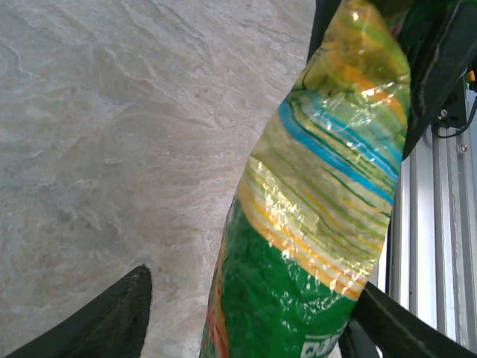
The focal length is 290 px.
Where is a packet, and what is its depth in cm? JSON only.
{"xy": [320, 194], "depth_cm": 6.8}
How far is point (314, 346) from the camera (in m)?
0.071
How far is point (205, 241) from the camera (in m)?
0.317
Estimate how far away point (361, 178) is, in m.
0.065
